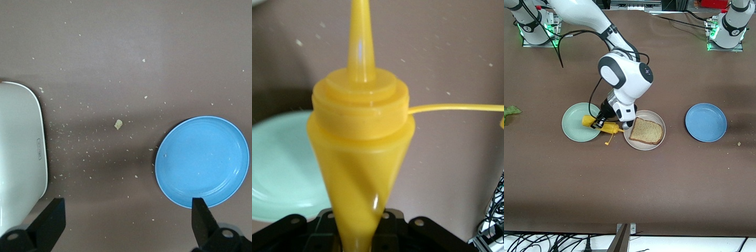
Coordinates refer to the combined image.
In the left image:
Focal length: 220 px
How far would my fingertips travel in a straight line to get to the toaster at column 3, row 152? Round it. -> About 19 centimetres straight-line.
